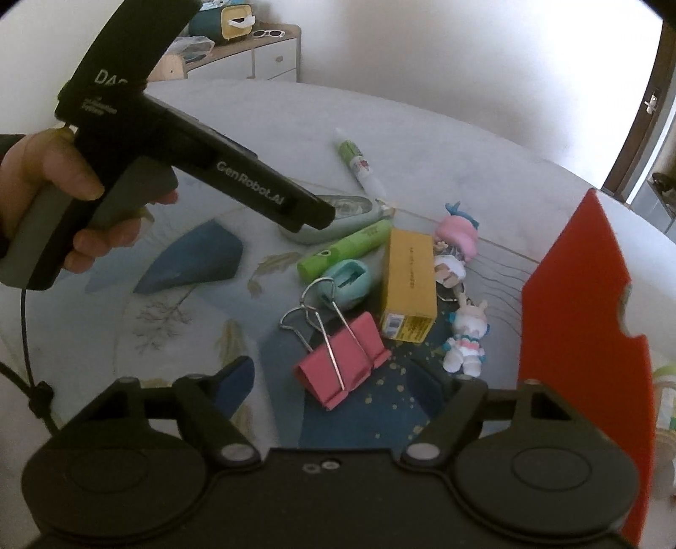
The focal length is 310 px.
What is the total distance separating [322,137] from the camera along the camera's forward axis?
34.6cm

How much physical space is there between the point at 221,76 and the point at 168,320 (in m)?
0.77

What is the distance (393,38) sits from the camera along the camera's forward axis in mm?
782

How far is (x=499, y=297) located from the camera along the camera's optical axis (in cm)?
21.6

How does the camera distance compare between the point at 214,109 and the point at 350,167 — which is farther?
the point at 214,109

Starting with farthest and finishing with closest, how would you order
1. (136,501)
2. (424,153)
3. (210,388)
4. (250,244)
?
(424,153) → (250,244) → (210,388) → (136,501)

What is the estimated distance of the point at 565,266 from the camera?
0.16m

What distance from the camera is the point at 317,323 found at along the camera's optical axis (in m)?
0.20

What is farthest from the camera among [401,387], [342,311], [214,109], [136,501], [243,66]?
[243,66]

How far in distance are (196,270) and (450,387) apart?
0.19 meters

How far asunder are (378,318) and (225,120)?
0.36m

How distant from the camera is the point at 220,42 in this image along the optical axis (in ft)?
2.27

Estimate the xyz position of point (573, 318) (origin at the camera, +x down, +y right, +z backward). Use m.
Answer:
(0.015, 0.131, -0.133)

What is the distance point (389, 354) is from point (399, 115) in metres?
0.38

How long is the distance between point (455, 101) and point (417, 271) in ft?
3.31

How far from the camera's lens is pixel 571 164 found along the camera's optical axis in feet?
2.71

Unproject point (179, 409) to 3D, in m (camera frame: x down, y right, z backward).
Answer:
(0.033, -0.042, -0.075)

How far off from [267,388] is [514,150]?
0.46 metres

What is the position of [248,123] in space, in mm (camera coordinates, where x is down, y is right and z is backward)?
(-225, -111, -370)

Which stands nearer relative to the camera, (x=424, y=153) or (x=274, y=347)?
(x=274, y=347)

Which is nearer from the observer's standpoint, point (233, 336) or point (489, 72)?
point (233, 336)

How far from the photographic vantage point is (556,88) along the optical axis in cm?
66.4

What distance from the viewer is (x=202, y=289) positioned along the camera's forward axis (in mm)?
207
